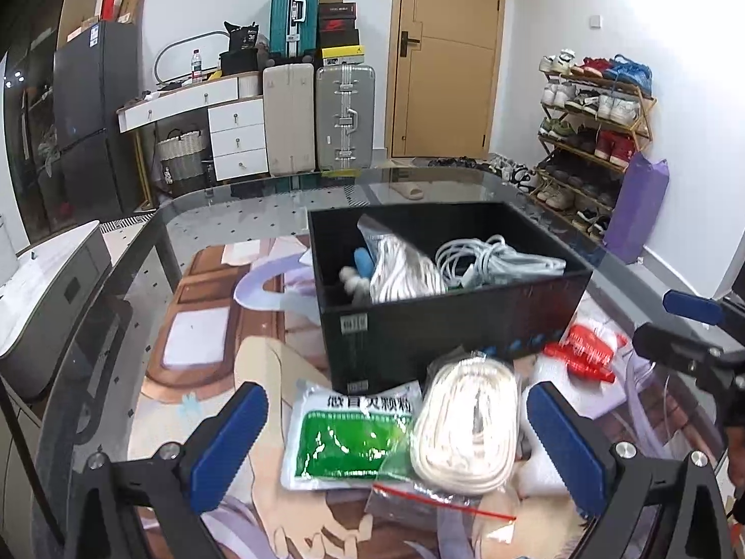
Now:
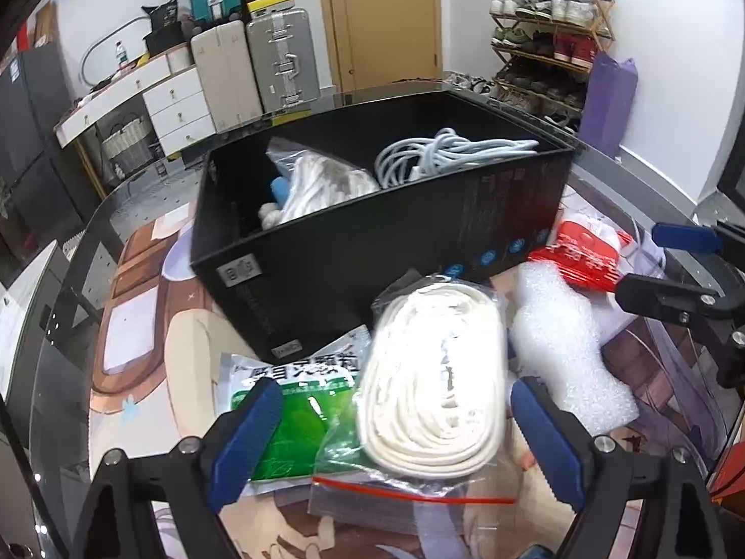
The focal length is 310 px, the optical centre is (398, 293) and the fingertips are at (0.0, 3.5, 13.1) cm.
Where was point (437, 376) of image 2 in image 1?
[471, 422]
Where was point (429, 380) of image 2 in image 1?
[466, 424]
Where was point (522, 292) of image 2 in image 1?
[536, 373]
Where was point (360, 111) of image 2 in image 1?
[434, 209]
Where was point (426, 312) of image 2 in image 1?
[468, 378]
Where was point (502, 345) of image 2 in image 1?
[517, 408]
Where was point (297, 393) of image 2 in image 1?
[366, 420]
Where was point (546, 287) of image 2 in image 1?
[555, 372]
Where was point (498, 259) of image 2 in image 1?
[522, 346]
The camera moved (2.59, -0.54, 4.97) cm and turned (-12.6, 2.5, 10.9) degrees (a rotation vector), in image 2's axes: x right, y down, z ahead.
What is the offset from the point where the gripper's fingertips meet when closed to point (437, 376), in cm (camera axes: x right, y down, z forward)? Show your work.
In image 1: (471, 422)
Lens distortion: too large to triangulate
Estimated depth ≈ 11.2 cm
Right of the camera = (x − centre x) × depth / focal length = (437 − 398) × 11.2 / 310 = 1.4 cm
Down from the camera = (y − centre y) × depth / focal length = (376 − 293) × 11.2 / 310 = 3.0 cm
Offset = (right, down, depth) − fingertips = (1.4, 3.0, 11.2) − (0.0, 3.5, 13.1) = (1.4, -0.5, -1.9) cm
Between the fingers? yes
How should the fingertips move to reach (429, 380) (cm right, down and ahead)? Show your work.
In image 1: (466, 424)
Lens distortion: too large to triangulate
Estimated depth ≈ 11.1 cm
Right of the camera = (x − centre x) × depth / focal length = (429 − 398) × 11.1 / 310 = 1.1 cm
Down from the camera = (y − centre y) × depth / focal length = (380 − 293) × 11.1 / 310 = 3.1 cm
Offset = (right, down, depth) − fingertips = (1.1, 3.1, 11.1) − (0.0, 3.5, 13.1) = (1.1, -0.4, -2.0) cm
Between the fingers? yes
